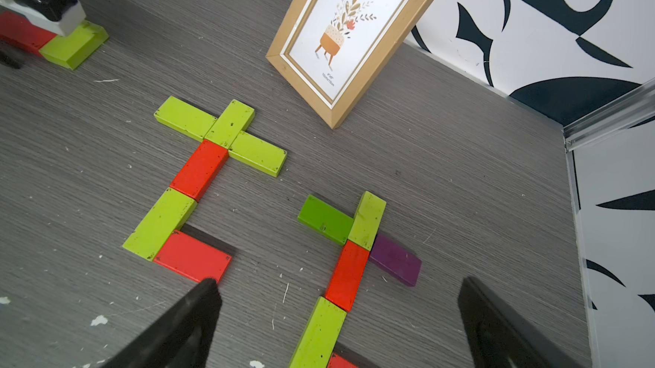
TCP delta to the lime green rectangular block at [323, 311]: 2.1 centimetres left, then 15.2 centimetres down, then 8.6 centimetres forward.
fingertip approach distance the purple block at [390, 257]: 13.6 centimetres.
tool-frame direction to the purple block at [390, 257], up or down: Down.
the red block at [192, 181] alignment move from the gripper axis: 16.0 centimetres left, then 5.7 centimetres down.
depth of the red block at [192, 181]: 25.9 centimetres.
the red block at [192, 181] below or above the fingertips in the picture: Above.
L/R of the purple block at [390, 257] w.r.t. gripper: Right.
